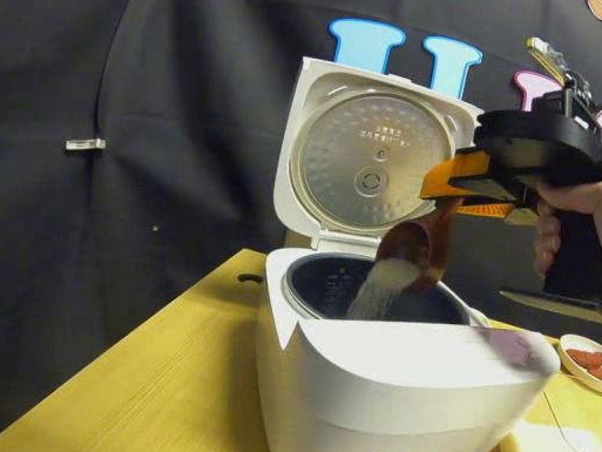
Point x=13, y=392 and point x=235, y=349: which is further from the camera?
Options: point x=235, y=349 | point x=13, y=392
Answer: point x=13, y=392
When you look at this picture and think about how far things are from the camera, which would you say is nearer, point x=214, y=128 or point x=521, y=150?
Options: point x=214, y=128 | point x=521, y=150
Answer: point x=521, y=150
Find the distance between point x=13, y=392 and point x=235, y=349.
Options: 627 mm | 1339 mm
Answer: 627 mm
